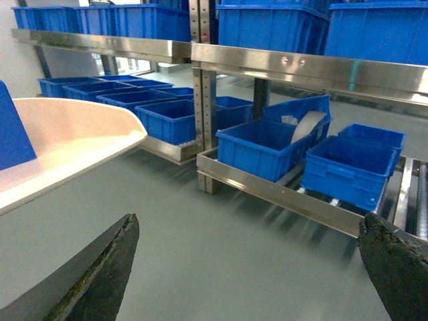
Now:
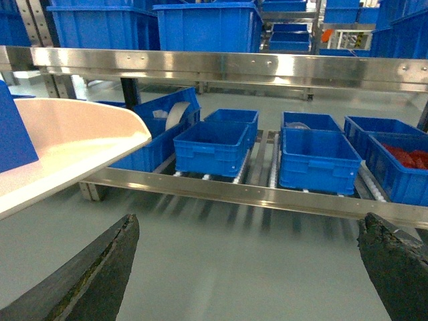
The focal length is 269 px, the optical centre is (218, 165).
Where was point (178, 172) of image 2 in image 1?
[303, 189]
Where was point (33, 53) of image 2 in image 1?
[193, 48]
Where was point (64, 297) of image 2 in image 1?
on the gripper
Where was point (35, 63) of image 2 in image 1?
[192, 58]
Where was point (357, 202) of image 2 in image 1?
out of view
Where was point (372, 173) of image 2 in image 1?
out of view
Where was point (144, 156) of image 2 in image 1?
[271, 165]
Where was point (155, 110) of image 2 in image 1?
[285, 114]
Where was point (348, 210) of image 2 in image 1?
out of view
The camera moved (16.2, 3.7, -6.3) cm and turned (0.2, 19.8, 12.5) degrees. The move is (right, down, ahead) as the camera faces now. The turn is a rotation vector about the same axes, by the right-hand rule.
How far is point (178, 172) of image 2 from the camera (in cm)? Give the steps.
In image 1: (303, 189)
Lens distortion: small
Without the rotation = (303, 189) rotated by (-0.2, -19.8, -12.5) degrees = (211, 181)
Shift in x = 211 - 178 = 33 px
Pixels from centre = 211 - 218 = -7 px
Depth = (focal length * move right - pixels from centre * move ahead) / shift = (269 * 16.2 - (-7) * (-6.3)) / 33 = (4357.8 - 44.1) / 33 = 4313.7 / 33 = 130.7 cm
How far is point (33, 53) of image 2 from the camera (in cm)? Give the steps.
In image 1: (193, 48)
Lens distortion: small
Without the rotation = (193, 48) rotated by (-0.2, -19.8, -12.5) degrees = (64, 55)
Shift in x = 64 - 33 = 31 px
Pixels from centre = 64 - 218 = -154 px
Depth = (focal length * move right - pixels from centre * move ahead) / shift = (269 * 16.2 - (-154) * (-6.3)) / 31 = (4357.8 - 970.2) / 31 = 3387.6 / 31 = 109.3 cm
